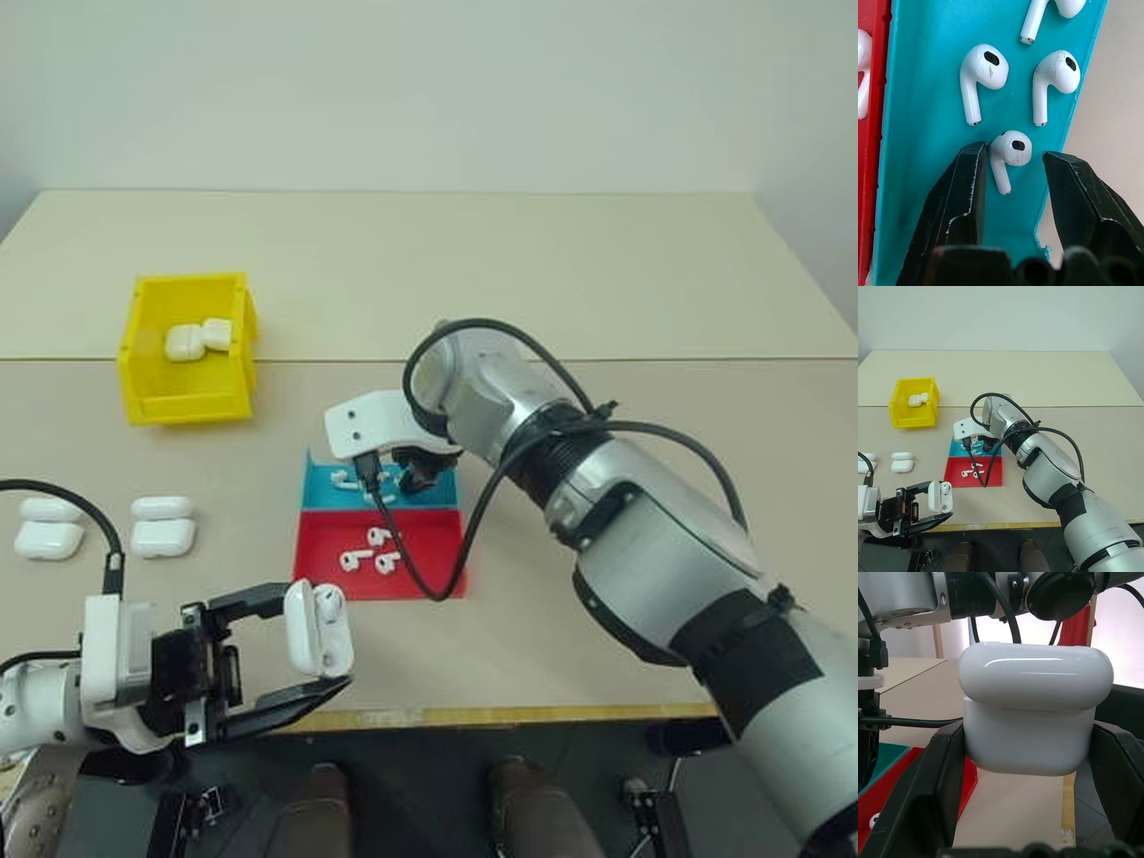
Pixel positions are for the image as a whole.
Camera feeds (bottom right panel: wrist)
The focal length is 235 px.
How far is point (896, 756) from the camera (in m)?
0.26
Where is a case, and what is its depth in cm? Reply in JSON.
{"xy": [1033, 706], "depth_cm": 7.6}
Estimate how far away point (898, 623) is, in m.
0.20
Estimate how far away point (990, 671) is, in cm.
7.1
